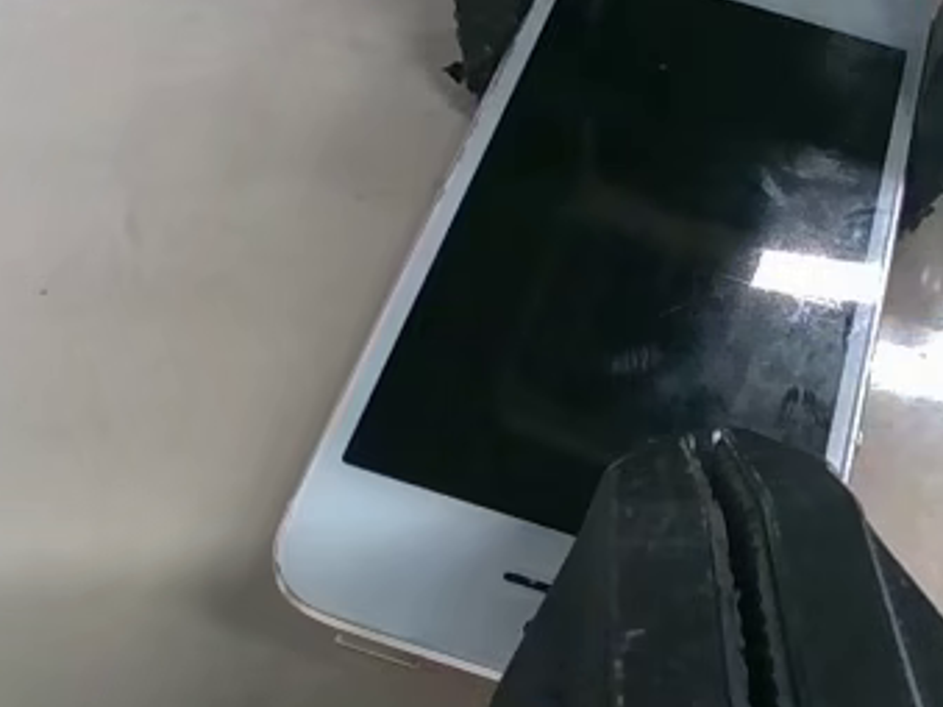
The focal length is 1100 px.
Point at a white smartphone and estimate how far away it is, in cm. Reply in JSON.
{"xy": [655, 246], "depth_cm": 12.8}
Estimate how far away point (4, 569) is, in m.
0.122
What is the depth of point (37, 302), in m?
0.139
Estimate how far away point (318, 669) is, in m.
0.118
